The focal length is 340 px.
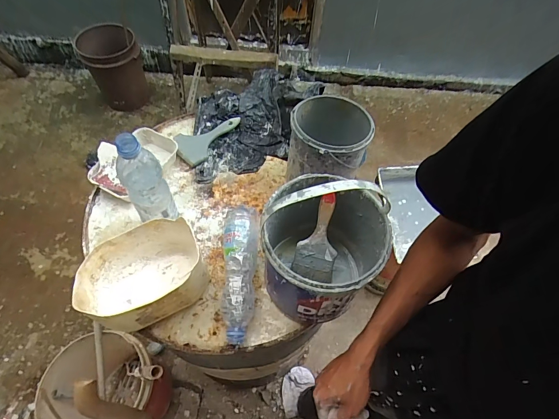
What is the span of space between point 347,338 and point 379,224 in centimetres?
109.1

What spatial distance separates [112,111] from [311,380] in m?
1.953

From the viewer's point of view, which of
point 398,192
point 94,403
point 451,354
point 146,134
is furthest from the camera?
point 398,192

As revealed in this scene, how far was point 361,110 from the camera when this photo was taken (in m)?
0.655

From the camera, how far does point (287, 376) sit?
1356 mm

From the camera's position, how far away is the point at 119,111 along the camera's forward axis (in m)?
2.147

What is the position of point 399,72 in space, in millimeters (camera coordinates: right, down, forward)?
(932, -1061, 2602)

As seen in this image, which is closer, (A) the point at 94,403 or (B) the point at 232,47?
(A) the point at 94,403

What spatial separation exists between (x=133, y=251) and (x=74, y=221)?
140.0 cm

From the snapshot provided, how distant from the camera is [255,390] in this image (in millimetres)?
1358

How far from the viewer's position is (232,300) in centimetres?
54.8

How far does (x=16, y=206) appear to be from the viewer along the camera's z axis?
1.781 metres

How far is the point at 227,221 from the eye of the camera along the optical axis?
24.27 inches

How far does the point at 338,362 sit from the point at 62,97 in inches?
98.63

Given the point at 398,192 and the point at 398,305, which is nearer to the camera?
the point at 398,305

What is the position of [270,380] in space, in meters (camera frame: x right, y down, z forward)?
(-0.036, 0.701, 1.370)

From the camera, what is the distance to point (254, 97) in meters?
0.857

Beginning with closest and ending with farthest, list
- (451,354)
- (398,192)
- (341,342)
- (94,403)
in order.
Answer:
(451,354) → (94,403) → (398,192) → (341,342)

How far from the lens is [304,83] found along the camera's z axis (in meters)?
2.521

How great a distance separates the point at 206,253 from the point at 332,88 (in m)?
2.112

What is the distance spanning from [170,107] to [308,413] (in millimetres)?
1866

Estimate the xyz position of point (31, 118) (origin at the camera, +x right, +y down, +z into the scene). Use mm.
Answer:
(-1564, -573, 2115)

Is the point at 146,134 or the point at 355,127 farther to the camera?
the point at 146,134
